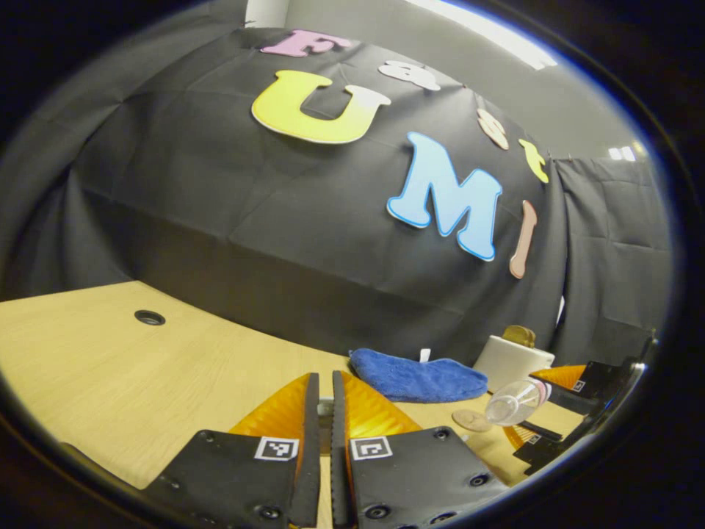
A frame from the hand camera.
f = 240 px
Determine whether the teapot seen at [511, 359] is positioned at a distance of less than 80 cm from the camera. -> Yes
the camera and the coaster seen at [470, 420] more than 20 cm apart? -> Yes
Work out how far the blue cloth seen at [417, 377] is from the camera's viewpoint. I need it in cm. Roughly is fine. -> 42 cm
Estimate how far from the lens the surface at [183, 241] is. I need it in cm. Roughly is fine. -> 40 cm
What's the camera depth reading for the surface at [360, 344] in cm? Roughly is fine. -> 52 cm
Find the distance between the surface at [465, 381] and the camera. I need it in cm. Roughly is fine. -> 46 cm
The surface at [516, 259] vs the surface at [413, 230]: is the first one nearer the camera? -> No
